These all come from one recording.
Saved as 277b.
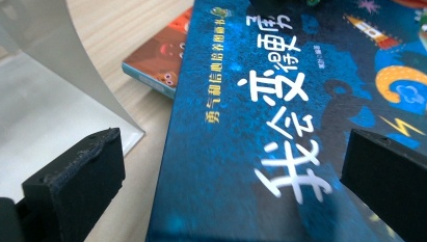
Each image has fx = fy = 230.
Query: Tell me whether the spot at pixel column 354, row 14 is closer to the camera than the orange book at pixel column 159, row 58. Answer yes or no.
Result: no
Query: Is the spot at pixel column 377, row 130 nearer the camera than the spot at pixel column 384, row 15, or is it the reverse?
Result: the spot at pixel column 377, row 130
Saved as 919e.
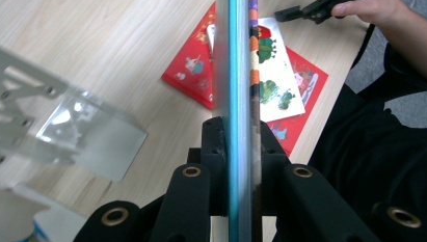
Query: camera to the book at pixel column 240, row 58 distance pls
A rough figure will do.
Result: 8 cm
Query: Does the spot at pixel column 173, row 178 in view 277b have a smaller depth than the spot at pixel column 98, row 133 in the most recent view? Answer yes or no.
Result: yes
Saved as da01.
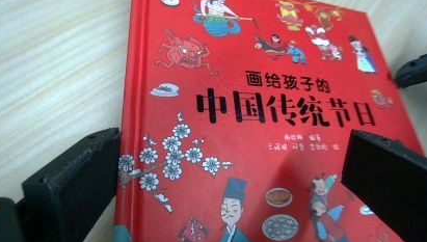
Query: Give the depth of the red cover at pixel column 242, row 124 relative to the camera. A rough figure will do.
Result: 10 cm
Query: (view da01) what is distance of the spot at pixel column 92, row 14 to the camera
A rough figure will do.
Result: 14 cm
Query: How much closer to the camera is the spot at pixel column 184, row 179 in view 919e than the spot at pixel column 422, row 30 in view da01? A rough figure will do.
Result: 13 cm
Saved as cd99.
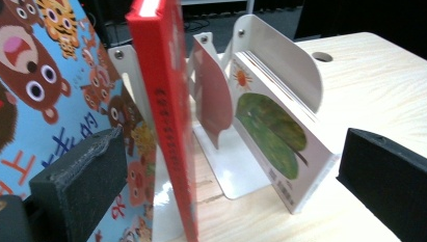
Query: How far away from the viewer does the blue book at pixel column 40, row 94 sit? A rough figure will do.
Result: 13 cm
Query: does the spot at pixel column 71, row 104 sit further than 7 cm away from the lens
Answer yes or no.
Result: yes
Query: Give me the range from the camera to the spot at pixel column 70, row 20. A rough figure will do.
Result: 17 cm
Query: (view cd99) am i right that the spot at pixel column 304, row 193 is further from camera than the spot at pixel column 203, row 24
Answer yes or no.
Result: no
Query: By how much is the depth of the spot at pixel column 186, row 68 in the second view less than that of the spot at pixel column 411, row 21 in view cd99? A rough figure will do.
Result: 78 cm
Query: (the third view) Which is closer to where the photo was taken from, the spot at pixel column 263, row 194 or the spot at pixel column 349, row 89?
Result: the spot at pixel column 263, row 194
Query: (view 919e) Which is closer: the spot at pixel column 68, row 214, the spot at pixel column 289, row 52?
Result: the spot at pixel column 68, row 214
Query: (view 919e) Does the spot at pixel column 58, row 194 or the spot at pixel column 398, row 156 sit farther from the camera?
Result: the spot at pixel column 398, row 156
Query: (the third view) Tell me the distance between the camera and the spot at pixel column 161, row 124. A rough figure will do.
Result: 10 cm
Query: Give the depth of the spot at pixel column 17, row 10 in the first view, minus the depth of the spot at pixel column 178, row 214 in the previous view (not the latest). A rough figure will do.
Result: 5 cm
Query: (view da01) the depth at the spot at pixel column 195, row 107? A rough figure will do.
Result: 10 cm
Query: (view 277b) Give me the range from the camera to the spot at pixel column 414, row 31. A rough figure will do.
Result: 17 cm
